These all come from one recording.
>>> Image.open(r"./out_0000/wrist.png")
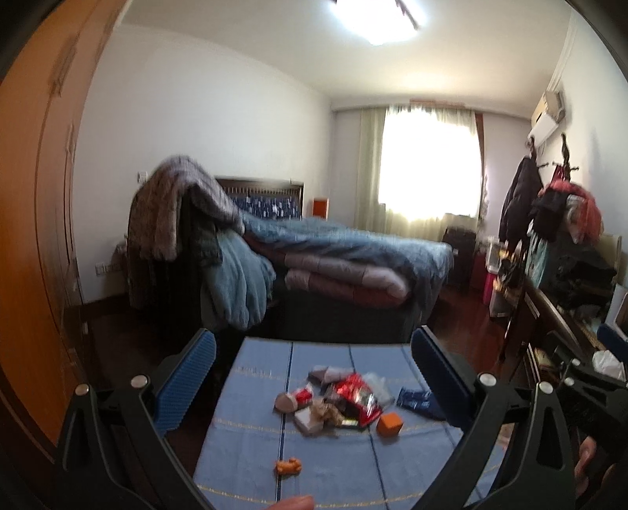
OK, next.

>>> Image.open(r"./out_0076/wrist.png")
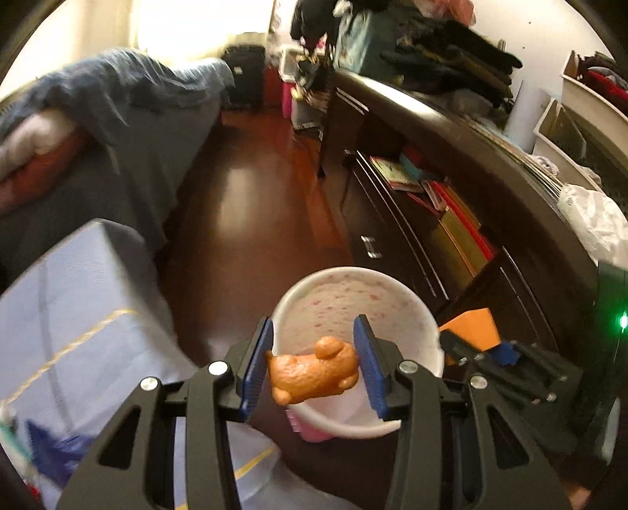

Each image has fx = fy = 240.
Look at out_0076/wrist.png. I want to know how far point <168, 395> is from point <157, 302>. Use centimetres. Approx. 48.5 cm
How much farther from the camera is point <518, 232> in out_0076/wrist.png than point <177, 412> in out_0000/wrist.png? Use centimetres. 17.0 cm
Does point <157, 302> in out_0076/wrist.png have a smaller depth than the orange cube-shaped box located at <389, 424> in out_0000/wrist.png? No
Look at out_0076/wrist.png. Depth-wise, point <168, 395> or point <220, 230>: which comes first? Point <168, 395>
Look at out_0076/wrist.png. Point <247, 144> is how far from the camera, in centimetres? Approx. 151.5 cm
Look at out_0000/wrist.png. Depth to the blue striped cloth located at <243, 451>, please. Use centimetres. Approx. 31.0 cm
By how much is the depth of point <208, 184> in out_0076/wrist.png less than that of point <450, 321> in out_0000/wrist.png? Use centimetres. 74.9 cm
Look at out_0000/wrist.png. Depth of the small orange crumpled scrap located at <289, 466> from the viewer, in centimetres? Approx. 28.0 cm
